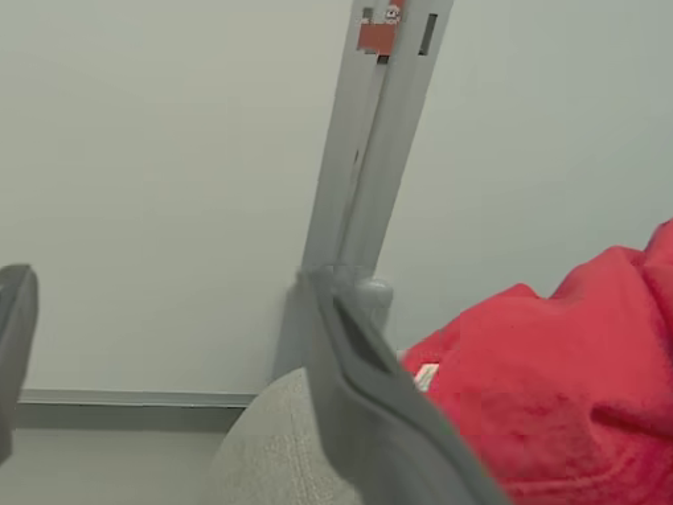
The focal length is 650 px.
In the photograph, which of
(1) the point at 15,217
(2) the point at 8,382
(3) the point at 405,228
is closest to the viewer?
(2) the point at 8,382

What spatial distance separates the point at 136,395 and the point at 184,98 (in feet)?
1.12

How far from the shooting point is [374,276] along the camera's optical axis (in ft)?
2.31

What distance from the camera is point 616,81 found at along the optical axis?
2.190ft

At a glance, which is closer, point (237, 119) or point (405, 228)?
point (237, 119)

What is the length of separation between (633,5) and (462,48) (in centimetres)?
14.9

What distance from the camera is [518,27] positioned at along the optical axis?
2.015 ft

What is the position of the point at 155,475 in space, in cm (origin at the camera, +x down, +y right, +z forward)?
(24.8, -19.5, 69.9)

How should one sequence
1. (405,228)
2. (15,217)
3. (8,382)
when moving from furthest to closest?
(405,228), (15,217), (8,382)

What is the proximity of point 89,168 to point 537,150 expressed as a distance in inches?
16.55

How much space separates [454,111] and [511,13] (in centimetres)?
9.2

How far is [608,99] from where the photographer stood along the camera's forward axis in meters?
0.68

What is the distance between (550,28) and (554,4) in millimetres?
20

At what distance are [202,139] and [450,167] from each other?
9.37 inches

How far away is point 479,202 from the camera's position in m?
0.69

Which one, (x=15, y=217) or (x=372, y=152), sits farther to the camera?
(x=372, y=152)

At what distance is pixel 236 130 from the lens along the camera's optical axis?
1.906 feet

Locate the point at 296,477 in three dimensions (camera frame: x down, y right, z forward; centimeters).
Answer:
(11.5, -2.0, 34.2)

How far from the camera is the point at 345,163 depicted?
634mm

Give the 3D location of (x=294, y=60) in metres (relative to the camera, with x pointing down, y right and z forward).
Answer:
(-0.166, -0.035, 0.566)

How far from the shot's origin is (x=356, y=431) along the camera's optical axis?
0.09 m

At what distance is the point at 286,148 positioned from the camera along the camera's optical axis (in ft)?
1.99

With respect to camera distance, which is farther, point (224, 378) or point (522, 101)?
point (224, 378)
